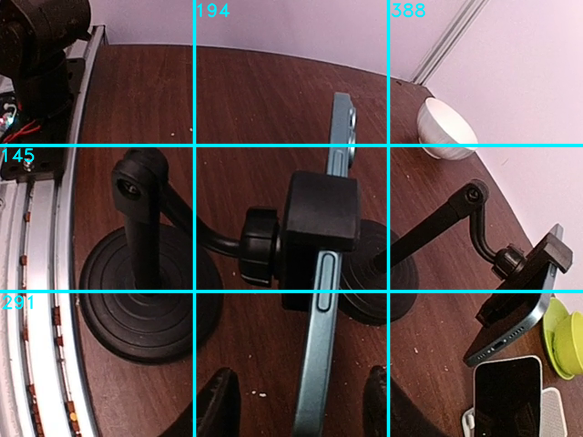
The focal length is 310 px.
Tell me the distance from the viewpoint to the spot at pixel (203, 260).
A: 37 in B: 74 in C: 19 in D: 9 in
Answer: D
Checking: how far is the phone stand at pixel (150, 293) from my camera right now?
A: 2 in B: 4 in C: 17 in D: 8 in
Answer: D
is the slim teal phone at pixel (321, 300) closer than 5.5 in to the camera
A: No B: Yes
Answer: B
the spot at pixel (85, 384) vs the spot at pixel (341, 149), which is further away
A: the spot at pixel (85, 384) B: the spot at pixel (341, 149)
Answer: A
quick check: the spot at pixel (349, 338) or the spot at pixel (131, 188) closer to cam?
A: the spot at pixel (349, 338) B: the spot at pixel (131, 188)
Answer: B
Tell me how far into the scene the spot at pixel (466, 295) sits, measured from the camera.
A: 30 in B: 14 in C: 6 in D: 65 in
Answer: B
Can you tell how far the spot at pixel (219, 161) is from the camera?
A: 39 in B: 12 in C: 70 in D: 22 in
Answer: B
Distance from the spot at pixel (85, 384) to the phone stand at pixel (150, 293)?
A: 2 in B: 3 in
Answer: B
